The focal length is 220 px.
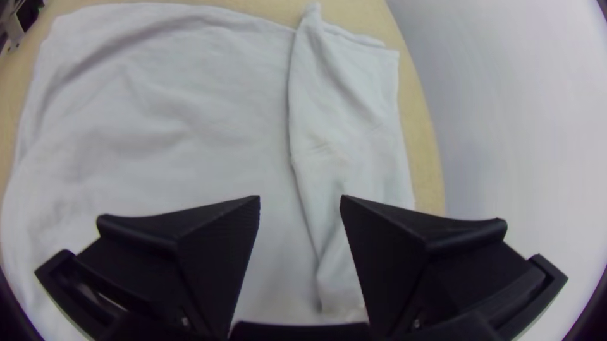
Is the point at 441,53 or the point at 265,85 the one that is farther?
the point at 441,53

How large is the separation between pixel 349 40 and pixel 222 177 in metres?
0.23

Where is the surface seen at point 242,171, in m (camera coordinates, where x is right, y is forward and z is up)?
(-0.047, 0.162, -0.020)

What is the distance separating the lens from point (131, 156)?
0.406 feet

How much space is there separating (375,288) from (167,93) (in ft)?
0.62

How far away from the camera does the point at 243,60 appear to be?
0.616 ft

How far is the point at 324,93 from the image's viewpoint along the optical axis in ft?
0.71

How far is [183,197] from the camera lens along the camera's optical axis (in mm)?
136

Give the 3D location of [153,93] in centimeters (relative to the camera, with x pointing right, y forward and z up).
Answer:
(-12.2, 14.2, 4.2)

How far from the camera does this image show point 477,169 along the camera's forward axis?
283 millimetres

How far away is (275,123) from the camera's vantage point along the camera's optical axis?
0.608ft

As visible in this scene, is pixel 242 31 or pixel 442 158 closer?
pixel 242 31

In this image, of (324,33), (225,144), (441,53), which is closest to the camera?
(225,144)

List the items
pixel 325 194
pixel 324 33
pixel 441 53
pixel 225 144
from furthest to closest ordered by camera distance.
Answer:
pixel 441 53 > pixel 324 33 > pixel 325 194 > pixel 225 144

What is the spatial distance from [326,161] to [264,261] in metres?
0.10

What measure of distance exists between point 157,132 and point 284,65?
0.438ft

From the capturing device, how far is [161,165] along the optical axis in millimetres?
134

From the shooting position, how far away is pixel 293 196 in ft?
0.57

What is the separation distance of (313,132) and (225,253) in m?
0.15

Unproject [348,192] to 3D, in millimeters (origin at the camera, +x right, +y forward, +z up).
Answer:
(41, 196, -44)

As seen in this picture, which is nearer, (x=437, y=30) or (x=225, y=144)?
(x=225, y=144)

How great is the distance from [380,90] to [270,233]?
209 millimetres

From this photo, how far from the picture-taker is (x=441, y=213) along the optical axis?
253 mm
